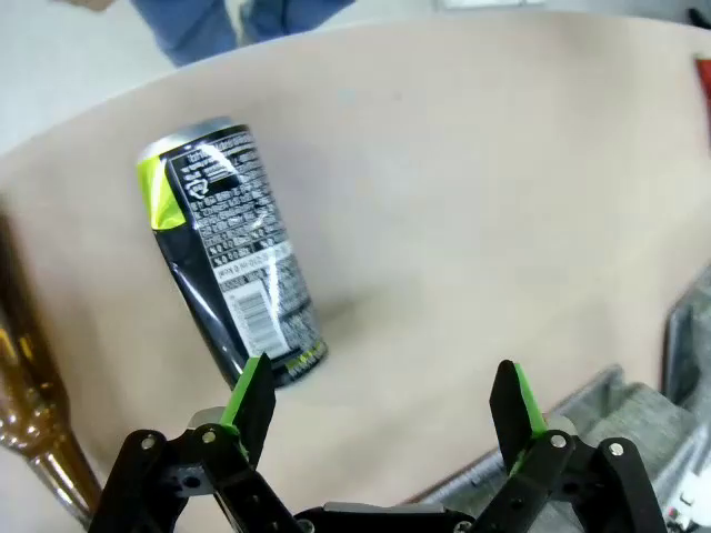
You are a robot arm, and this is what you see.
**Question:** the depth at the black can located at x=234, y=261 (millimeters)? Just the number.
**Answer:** 150

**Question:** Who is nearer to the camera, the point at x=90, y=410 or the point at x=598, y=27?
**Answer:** point at x=90, y=410

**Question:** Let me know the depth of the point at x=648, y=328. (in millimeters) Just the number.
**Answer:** 320

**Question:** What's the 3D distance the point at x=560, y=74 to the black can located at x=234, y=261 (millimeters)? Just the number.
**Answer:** 248

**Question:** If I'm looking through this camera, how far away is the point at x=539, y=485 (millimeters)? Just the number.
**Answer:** 77

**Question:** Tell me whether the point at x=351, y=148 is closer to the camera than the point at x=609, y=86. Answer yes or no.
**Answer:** yes

